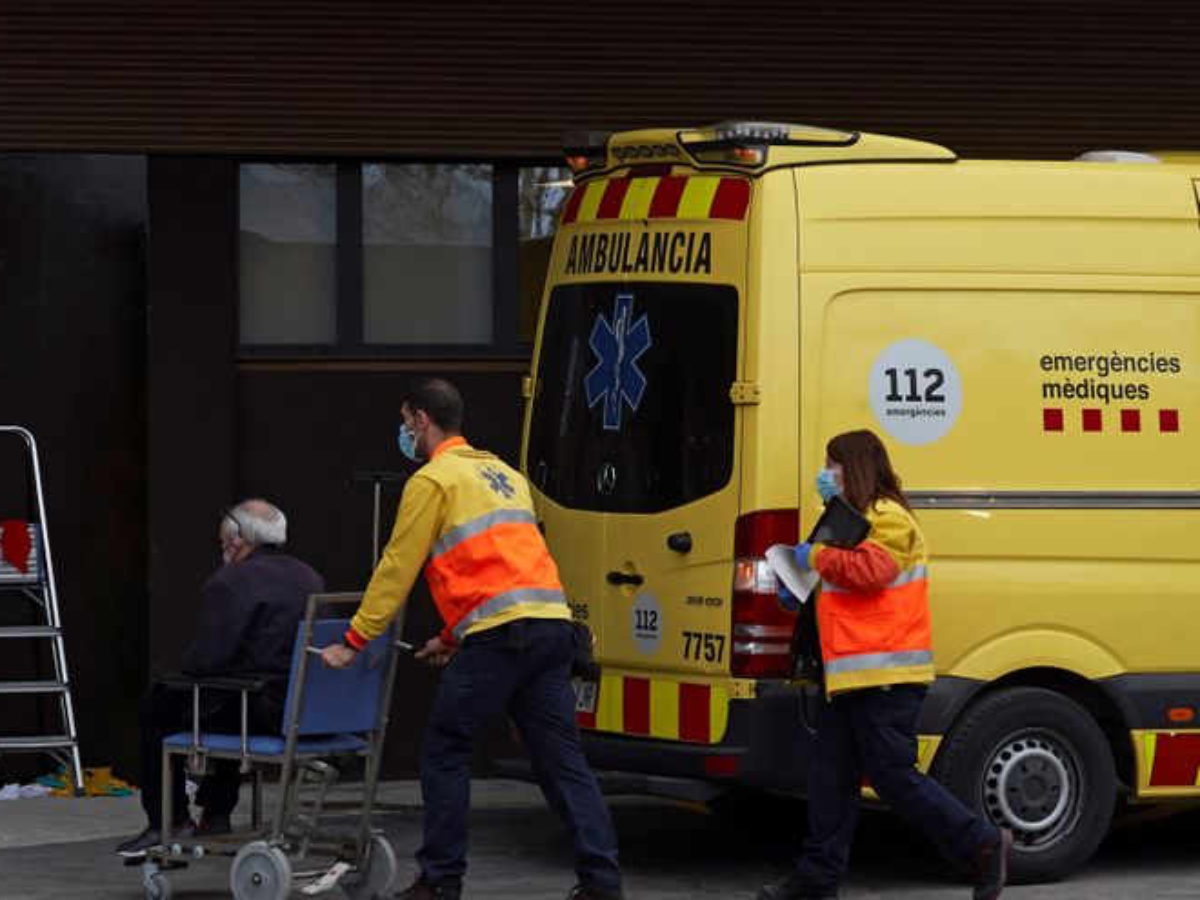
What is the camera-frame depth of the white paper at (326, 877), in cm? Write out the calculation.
Edge pixels: (303, 895), (349, 864)
Real span parallel to the image plane ≈ 18.1 cm
Apparent span = √((349 - 303)² + (895 - 864)²) = 55 px
Focal length ≈ 4980 px
Depth = focal length · real span / apparent span = 4980 · 18.1 / 55 = 1638.9 cm
